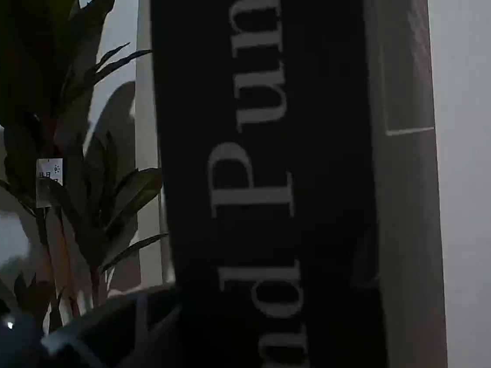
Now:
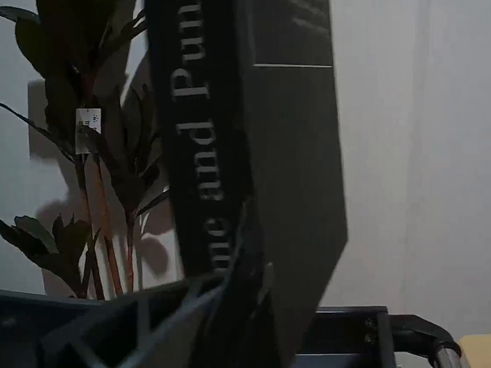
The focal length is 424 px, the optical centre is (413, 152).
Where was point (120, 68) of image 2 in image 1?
[82, 115]
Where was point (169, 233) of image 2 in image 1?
[139, 283]
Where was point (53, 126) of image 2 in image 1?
[12, 178]
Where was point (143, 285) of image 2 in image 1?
hidden
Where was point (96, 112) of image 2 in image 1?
[57, 163]
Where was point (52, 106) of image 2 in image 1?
[11, 157]
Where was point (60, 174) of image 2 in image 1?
[20, 229]
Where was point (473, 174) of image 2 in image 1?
[454, 212]
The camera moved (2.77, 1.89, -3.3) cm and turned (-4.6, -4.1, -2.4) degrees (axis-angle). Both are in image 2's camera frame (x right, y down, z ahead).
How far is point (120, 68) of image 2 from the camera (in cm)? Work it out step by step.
Same point in image 1: (82, 115)
Lens distortion: too large to triangulate
Estimated depth ≈ 122.0 cm
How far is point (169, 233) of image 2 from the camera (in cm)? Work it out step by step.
Same point in image 1: (139, 283)
Lens distortion: too large to triangulate
Estimated depth ≈ 132.2 cm
